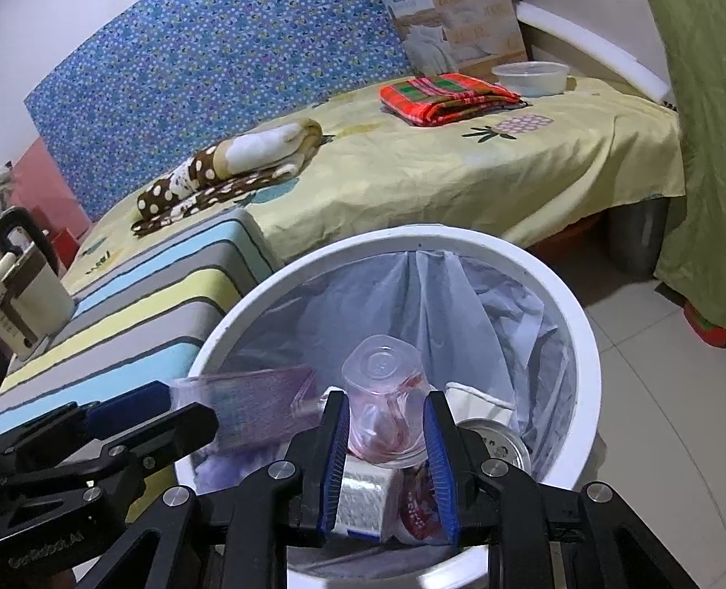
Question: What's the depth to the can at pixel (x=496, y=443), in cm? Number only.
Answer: 15.1

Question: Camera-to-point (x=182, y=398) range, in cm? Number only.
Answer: 16.6

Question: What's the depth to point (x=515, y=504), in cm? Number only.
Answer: 6.0

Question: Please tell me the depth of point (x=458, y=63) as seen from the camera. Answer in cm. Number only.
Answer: 89.4

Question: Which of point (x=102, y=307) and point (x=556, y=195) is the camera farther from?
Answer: point (x=556, y=195)

